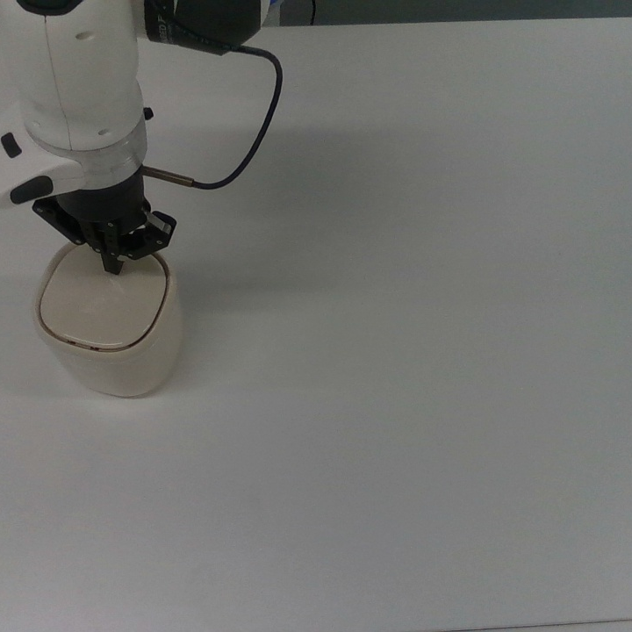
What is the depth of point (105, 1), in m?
0.463
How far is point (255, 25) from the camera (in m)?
0.566
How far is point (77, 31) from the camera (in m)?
0.462
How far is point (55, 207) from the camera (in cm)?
69.9
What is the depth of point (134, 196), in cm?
64.3
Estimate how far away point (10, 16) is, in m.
0.459
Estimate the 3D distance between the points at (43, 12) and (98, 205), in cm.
19.2
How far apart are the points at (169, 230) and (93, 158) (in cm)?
14.5
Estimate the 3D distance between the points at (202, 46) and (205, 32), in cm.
2.2
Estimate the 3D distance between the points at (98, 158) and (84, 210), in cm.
7.7
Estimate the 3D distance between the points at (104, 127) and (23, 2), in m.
0.106
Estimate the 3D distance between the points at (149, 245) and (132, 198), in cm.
6.8
